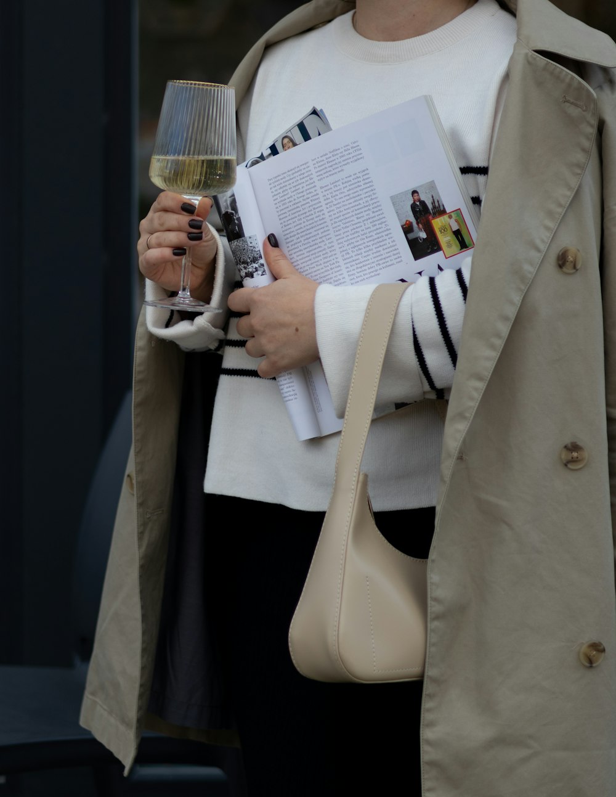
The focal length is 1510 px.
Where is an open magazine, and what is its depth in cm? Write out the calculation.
Location: (350, 218)
Edge pixels: (279, 383), (425, 97)
Apparent span = √((425 − 279)² + (383 − 97)²) = 321 px
True span ≈ 31.6 cm
Distance = focal length × true span ÷ apparent span = 1510 × 31.6 ÷ 321 = 148.6 cm
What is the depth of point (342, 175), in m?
1.48
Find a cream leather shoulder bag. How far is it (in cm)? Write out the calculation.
Location: (358, 557)
Edge pixels: (358, 682), (377, 286)
Apparent span = √((377 − 358)² + (682 − 286)²) = 396 px
True span ≈ 35.4 cm
Distance = focal length × true span ÷ apparent span = 1510 × 35.4 ÷ 396 = 135.0 cm
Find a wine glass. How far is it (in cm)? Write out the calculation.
Location: (194, 157)
Edge pixels: (182, 309), (198, 84)
Apparent span = √((198 − 182)² + (309 − 84)²) = 226 px
True span ≈ 22.5 cm
Distance = focal length × true span ÷ apparent span = 1510 × 22.5 ÷ 226 = 150.3 cm
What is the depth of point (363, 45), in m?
1.57
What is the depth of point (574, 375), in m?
1.37
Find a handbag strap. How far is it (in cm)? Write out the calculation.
Location: (366, 380)
Edge pixels: (339, 487), (388, 283)
Apparent span = √((388 − 339)² + (487 − 283)²) = 210 px
True span ≈ 19.3 cm
Distance = focal length × true span ÷ apparent span = 1510 × 19.3 ÷ 210 = 138.8 cm
